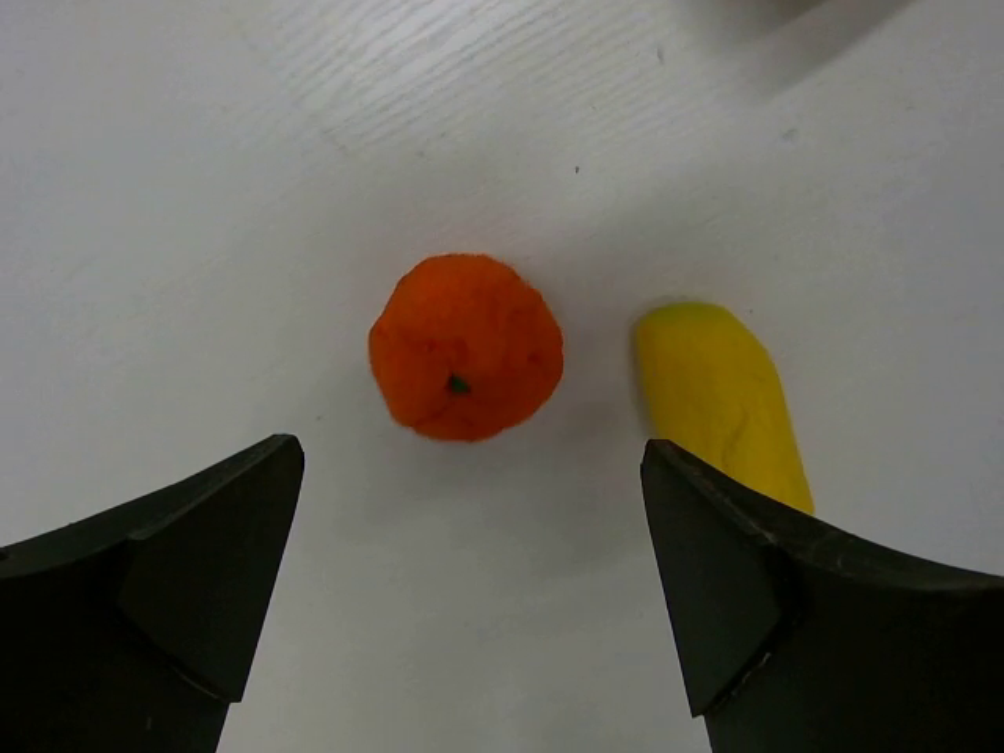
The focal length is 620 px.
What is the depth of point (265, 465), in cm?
12.9
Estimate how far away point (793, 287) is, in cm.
24.5
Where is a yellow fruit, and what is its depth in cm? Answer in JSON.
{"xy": [712, 392], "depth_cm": 22.3}
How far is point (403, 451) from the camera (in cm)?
27.2
